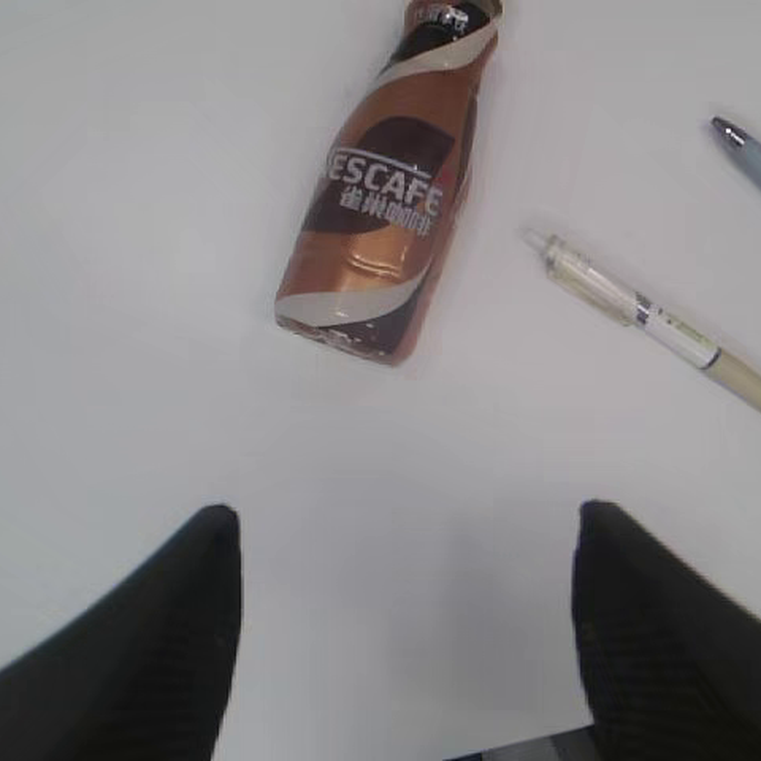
What left/right and up/down correction puts the bottle near (379, 225) dead ahead of the jaws? Answer in a sentence.
Answer: The gripper is lined up with the bottle near (379, 225) once it moves 0.3 inches left and 0.6 inches up.
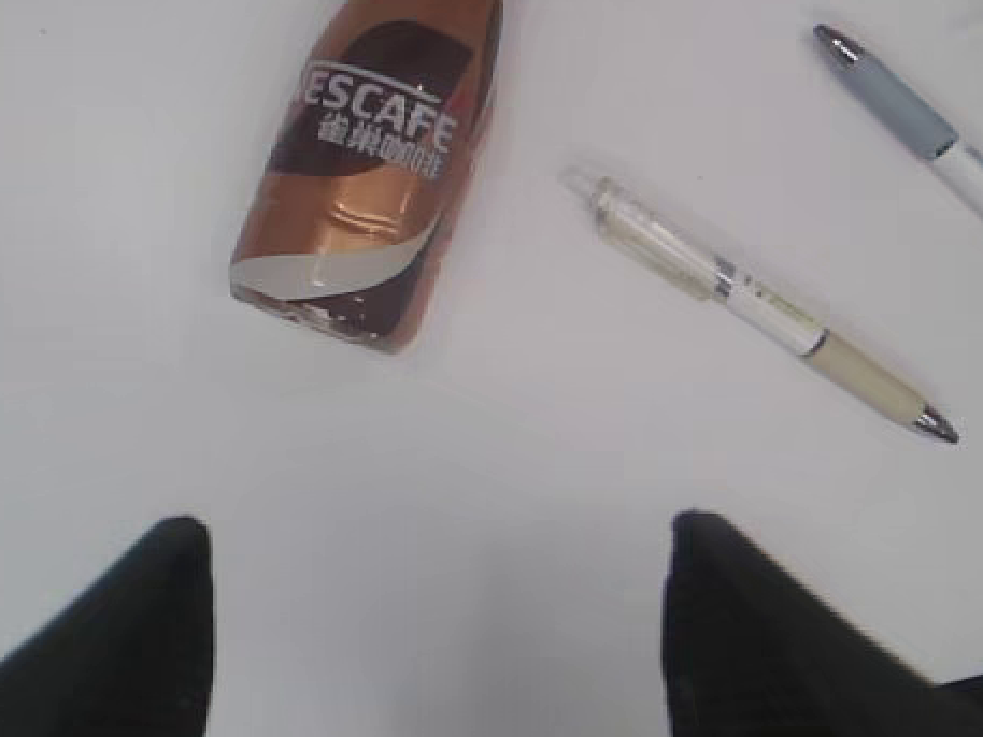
What left/right and up/down correction puts the bottle near (362, 192) dead ahead of the jaws? Answer in a sentence.
Answer: The gripper is lined up with the bottle near (362, 192) once it moves 0.7 inches left and 0.0 inches up.
